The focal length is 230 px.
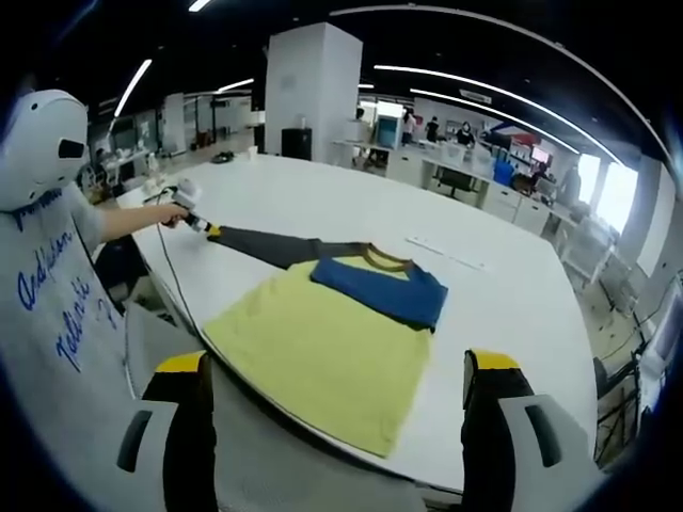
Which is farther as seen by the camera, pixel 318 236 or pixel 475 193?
pixel 475 193

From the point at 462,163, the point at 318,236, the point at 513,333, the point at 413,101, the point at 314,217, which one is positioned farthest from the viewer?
the point at 413,101

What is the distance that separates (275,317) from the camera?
39.7 cm

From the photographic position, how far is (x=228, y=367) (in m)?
0.318

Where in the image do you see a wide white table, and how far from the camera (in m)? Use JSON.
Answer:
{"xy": [320, 203], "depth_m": 0.847}

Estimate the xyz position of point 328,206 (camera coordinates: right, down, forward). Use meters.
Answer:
(-0.035, -0.185, 0.824)

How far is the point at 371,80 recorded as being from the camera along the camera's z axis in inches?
198.56

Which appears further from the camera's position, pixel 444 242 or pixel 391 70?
pixel 391 70

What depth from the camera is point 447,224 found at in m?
0.801

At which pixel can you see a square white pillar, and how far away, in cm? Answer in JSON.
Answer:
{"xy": [310, 91], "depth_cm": 237.5}

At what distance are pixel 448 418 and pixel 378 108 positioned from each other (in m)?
5.591

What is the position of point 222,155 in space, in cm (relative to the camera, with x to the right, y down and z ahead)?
(-88.4, -77.7, 144.8)

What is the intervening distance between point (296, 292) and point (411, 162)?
7.616 ft

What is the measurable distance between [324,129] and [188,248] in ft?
9.089

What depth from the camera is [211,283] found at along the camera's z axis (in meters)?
0.453

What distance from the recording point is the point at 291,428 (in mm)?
254

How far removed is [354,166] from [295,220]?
11.214ft

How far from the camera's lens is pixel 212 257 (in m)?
0.527

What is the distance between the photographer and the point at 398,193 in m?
1.021
